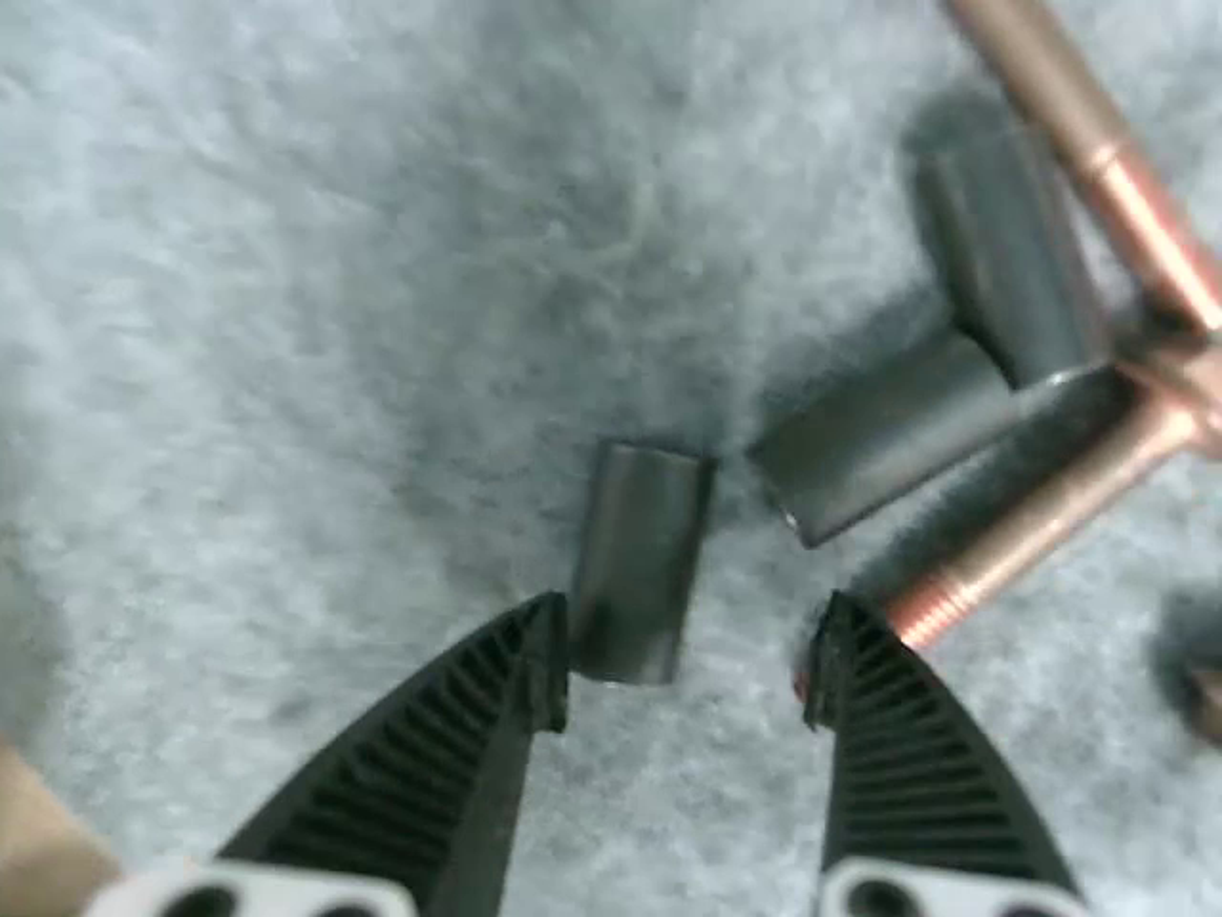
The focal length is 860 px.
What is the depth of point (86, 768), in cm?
14.6
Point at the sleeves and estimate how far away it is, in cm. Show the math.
Pixel: (640, 562)
Endpoints: (612, 681), (660, 446)
Size in the image = √((660 − 612)² + (681 − 446)²) = 240 px
Physical size ≈ 3.5 cm
Depth = focal length × physical size ÷ size in the image = 860 × 3.5 ÷ 240 = 12.5 cm
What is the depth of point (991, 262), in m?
0.114
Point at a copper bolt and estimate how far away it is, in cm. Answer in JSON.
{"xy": [1089, 119], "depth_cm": 11.6}
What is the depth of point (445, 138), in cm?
13.5
